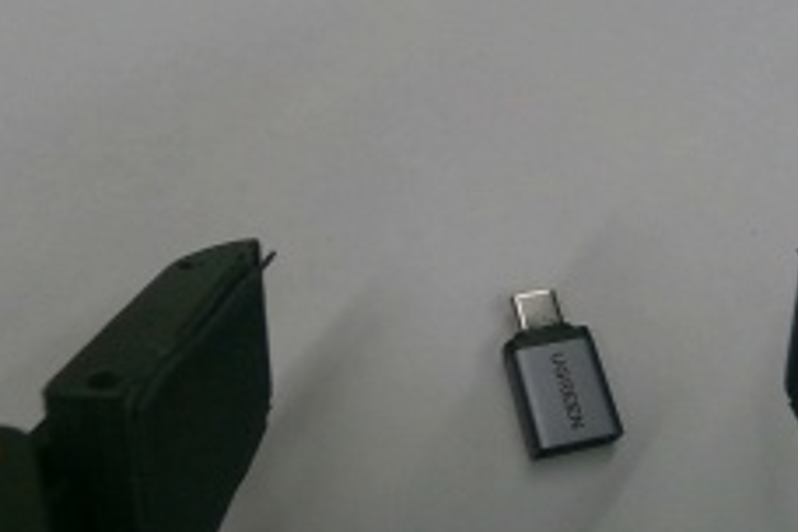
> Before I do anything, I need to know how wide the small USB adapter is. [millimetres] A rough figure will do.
14 mm
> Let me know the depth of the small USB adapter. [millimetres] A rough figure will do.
119 mm
